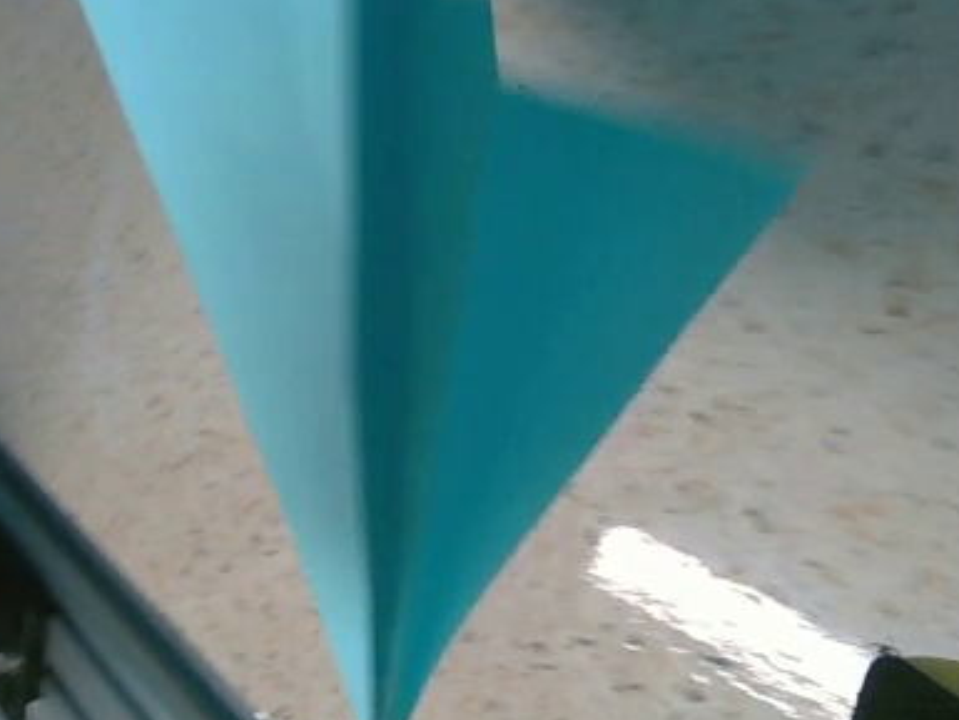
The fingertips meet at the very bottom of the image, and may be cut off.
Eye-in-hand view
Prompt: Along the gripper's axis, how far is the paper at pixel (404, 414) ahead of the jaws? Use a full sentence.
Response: Moving straight along its axis, the tool tip reaches the level of the paper at pixel (404, 414) after 2.6 cm.

